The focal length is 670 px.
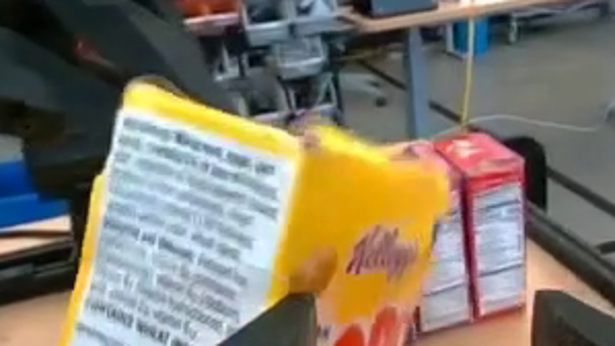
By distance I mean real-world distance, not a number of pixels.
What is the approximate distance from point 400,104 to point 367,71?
0.73 meters

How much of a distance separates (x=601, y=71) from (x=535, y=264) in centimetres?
384.8

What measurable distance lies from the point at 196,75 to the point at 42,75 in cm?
3.4

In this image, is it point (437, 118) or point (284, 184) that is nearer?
point (284, 184)

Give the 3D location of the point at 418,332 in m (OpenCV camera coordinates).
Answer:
(0.080, 0.115, 0.468)

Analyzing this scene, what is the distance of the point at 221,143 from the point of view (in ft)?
0.37

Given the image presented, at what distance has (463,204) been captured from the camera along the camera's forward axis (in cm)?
44.0

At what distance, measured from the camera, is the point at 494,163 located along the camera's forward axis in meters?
0.44

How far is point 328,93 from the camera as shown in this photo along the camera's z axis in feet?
7.69

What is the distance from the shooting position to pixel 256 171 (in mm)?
110

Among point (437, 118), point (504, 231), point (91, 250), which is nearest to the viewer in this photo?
point (91, 250)

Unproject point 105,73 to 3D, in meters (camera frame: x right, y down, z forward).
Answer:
(-0.048, -0.024, 0.164)

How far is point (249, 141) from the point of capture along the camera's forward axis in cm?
11.1

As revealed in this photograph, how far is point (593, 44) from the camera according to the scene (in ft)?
14.88

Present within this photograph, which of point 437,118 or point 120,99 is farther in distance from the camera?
point 437,118

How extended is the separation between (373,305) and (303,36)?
6.964 feet

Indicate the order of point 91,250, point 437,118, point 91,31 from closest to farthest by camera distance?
point 91,250
point 91,31
point 437,118

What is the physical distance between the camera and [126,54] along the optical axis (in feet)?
0.49

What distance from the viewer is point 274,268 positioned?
0.353ft

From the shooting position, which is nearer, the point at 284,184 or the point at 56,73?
the point at 284,184

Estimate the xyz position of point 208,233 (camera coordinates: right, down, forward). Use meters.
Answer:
(-0.016, 0.010, 0.114)

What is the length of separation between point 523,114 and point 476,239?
10.548 ft
